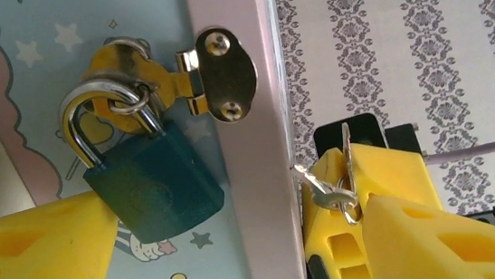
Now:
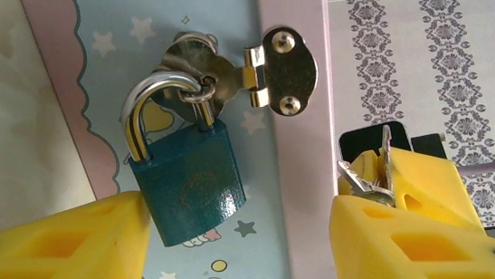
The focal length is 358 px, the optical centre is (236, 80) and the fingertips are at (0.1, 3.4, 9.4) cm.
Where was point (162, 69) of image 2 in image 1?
[93, 77]
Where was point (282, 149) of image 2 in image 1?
[231, 155]
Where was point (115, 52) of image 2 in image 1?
[42, 61]
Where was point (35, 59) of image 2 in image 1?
out of view
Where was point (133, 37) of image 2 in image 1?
[59, 45]
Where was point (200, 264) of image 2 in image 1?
[158, 278]
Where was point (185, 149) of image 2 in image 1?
[136, 154]
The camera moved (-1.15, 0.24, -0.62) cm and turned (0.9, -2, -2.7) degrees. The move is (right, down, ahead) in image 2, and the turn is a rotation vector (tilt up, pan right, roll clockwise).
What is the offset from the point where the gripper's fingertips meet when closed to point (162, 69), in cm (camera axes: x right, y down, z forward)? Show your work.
Match in image 1: (93, 77)
Lens distortion: small
With the camera's turn undone = (93, 77) rotated by (-0.9, 2, 2.7) degrees = (107, 76)
Shift in x = 107 - 162 = -55 px
Pixels from centre = 107 - 236 = -129 px
Depth = (focal length * move right - pixels from centre * move ahead) / shift = (358 * (-1.15) - (-129) * (-0.62)) / (-55) = (-411.7 - 79.98) / (-55) = -491.68 / (-55) = 8.9 cm
Right of the camera = (x - centre x) * depth / focal length = (162 - 236) * 8.9 / 358 = -1.8 cm
Down from the camera = (y - centre y) * depth / focal length = (69 - 80) * 8.9 / 358 = -0.3 cm
From the fingertips = (right, down, depth) - fingertips = (-1.8, -0.3, 8.9) - (0.1, 3.4, 9.4) = (-1.9, -3.7, -0.5) cm
Between the fingers? no
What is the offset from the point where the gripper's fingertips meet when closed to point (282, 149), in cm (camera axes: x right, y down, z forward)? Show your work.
Match in image 1: (231, 155)
Lens distortion: small
With the camera's turn undone = (231, 155) rotated by (-0.9, 2, 2.7) degrees = (240, 161)
Shift in x = 240 - 282 = -42 px
Pixels from centre = 240 - 236 = 4 px
Depth = (focal length * move right - pixels from centre * move ahead) / shift = (358 * (-1.15) - 4 * (-0.62)) / (-42) = (-411.7 - (-2.48)) / (-42) = -409.22 / (-42) = 9.7 cm
Right of the camera = (x - centre x) * depth / focal length = (282 - 236) * 9.7 / 358 = 1.2 cm
Down from the camera = (y - centre y) * depth / focal length = (149 - 80) * 9.7 / 358 = 1.9 cm
From the fingertips = (right, down, depth) - fingertips = (1.2, 1.9, 9.7) - (0.1, 3.4, 9.4) = (1.1, -1.5, 0.3) cm
Between the fingers? maybe
